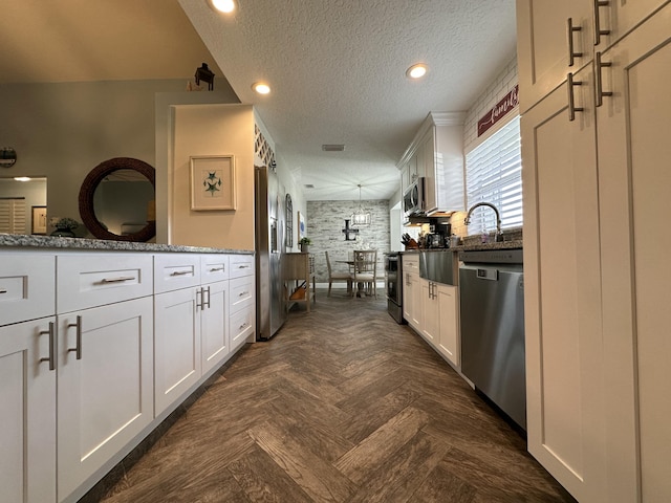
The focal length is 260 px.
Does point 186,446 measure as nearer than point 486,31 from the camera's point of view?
Yes

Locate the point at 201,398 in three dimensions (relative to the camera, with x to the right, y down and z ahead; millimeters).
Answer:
(-793, 874, 1554)

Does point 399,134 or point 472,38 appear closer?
point 472,38

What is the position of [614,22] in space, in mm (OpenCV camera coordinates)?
(680, -557, 637)

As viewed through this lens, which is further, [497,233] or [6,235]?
[497,233]

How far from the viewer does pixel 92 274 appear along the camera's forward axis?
88 cm

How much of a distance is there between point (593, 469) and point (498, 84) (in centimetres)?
269

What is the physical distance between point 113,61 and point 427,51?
11.4 ft

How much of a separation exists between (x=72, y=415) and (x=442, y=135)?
3484 mm

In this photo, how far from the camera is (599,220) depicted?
682mm

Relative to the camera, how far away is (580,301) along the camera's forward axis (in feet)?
2.43

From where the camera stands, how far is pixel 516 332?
114cm

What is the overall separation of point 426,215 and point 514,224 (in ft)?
4.20

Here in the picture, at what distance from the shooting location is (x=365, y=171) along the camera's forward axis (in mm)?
5020

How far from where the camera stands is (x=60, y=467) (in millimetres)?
738

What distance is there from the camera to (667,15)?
1.73 ft

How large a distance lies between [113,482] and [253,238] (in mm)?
2034

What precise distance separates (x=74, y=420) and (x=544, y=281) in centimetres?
154

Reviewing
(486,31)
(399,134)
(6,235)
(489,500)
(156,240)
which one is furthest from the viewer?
(399,134)

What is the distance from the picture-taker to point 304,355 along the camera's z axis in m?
2.21

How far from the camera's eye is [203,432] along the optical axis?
125cm

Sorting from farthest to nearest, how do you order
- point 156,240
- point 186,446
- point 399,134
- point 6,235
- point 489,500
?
point 399,134 > point 156,240 > point 186,446 > point 489,500 > point 6,235

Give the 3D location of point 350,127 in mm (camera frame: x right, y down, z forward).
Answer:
(190, -1551, 3268)
